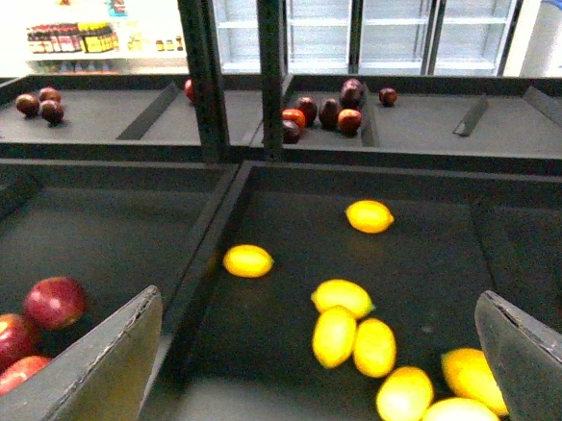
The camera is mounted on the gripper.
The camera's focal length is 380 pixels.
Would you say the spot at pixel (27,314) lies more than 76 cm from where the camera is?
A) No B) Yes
A
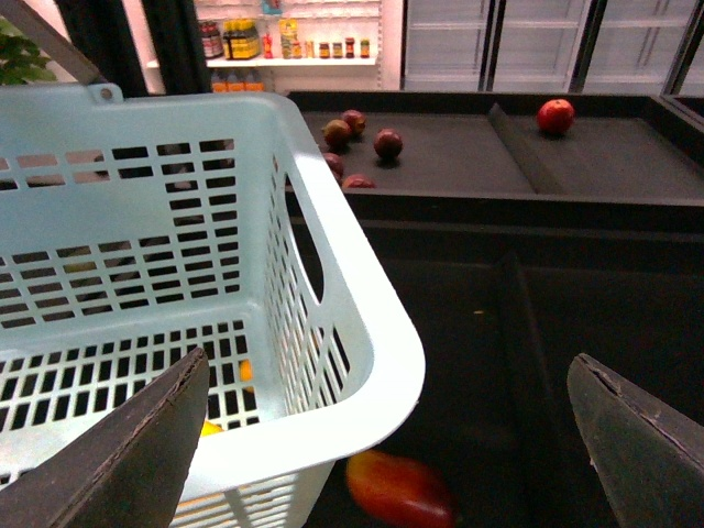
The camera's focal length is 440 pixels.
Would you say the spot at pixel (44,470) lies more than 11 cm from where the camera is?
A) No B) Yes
A
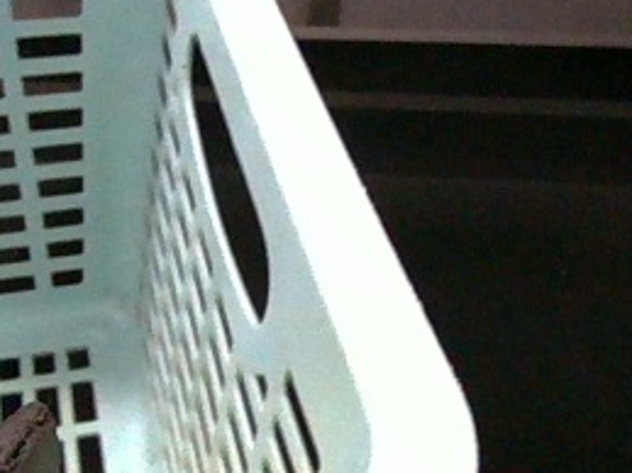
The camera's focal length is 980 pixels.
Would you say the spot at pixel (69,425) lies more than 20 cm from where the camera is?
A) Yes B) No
A
